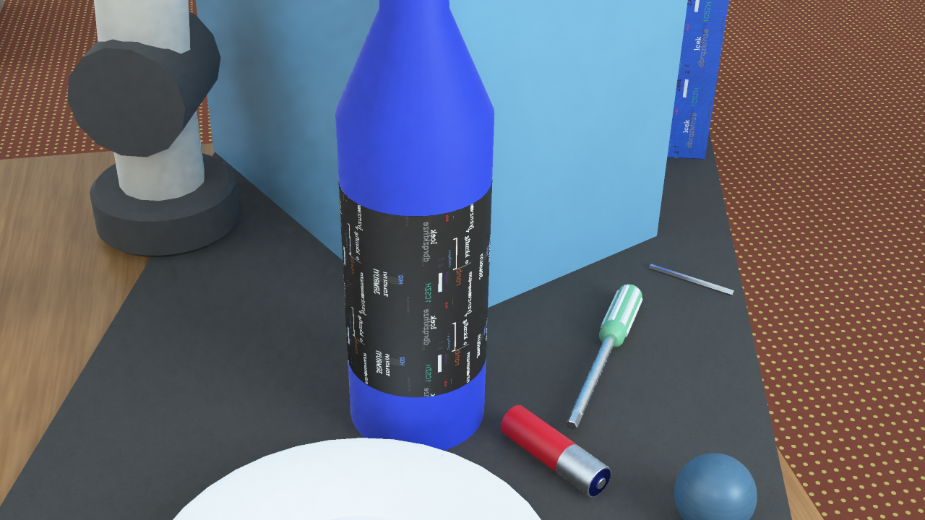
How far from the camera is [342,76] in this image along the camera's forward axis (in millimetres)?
676

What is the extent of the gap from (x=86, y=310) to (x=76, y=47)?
8.674ft

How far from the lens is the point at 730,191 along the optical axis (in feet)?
8.18

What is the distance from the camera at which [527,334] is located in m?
0.69

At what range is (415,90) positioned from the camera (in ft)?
1.62

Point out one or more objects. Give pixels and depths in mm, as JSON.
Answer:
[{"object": "screwdriver", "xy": [610, 339], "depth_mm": 669}]

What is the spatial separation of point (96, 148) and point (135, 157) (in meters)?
2.00

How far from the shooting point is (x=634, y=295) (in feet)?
2.30

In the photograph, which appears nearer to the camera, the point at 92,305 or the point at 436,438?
the point at 436,438

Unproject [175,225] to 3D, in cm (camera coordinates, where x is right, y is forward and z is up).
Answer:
(-19.3, 74.5, 2.3)

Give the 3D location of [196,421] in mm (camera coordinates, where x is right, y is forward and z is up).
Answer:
(-148, 619, -90)

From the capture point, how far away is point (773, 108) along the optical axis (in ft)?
9.40

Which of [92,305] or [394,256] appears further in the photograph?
[92,305]

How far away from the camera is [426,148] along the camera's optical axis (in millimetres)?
499

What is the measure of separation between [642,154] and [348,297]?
10.39 inches

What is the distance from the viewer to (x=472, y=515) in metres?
0.55

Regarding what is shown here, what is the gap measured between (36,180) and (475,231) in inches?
18.05

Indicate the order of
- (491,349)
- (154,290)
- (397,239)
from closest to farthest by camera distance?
(397,239)
(491,349)
(154,290)
